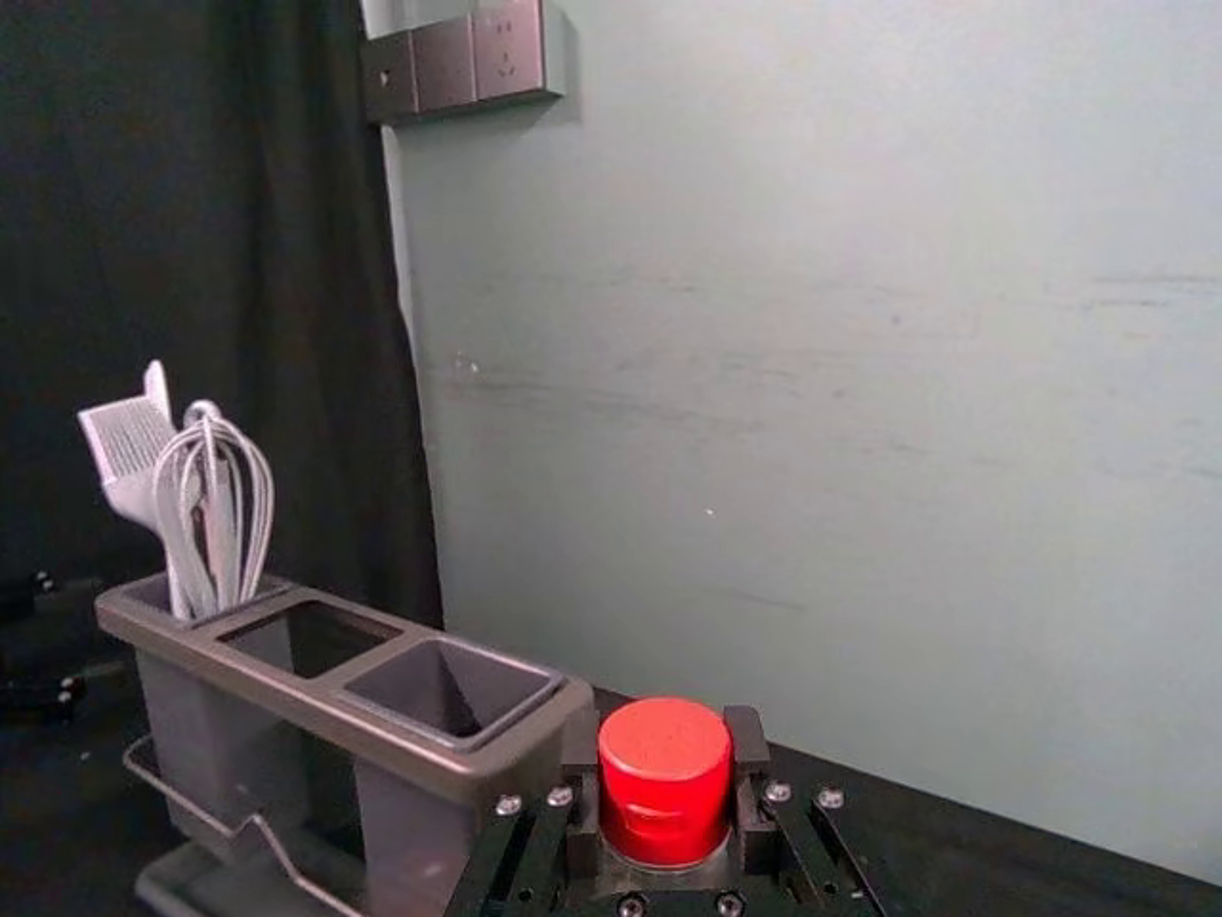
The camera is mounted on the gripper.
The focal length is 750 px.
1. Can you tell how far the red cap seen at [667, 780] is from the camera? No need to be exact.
Approximately 14 cm
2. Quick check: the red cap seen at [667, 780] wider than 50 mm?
Nope
